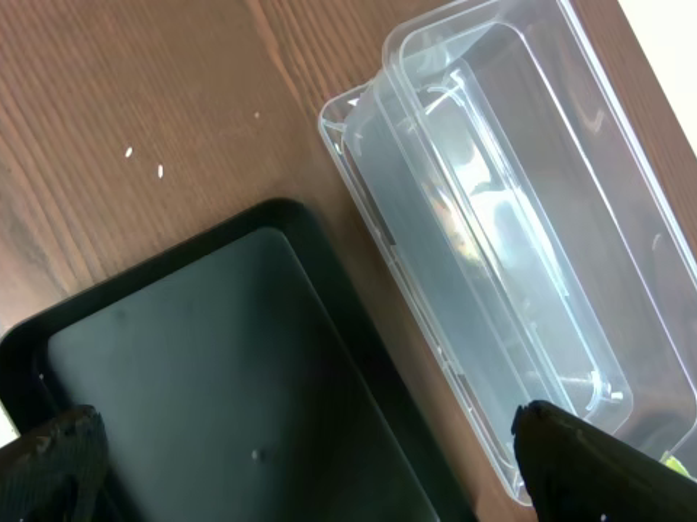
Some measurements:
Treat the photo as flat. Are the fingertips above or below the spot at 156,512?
The fingertips appear above the spot at 156,512 in the photo.
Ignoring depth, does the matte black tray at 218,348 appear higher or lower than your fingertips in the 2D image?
The matte black tray at 218,348 is higher in the 2D image.
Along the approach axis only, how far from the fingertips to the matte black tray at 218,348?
The matte black tray at 218,348 lies ahead of the gripper tips, along the gripper axis, by 16.8 centimeters.
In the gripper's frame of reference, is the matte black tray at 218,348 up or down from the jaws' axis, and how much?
The up/down move of the end effector in its own frame that lines it up with the matte black tray at 218,348 is 10.5 centimeters down.
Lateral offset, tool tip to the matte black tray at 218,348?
The sideways correction needed to align the end effector with the matte black tray at 218,348 is 5.4 centimeters to the left.
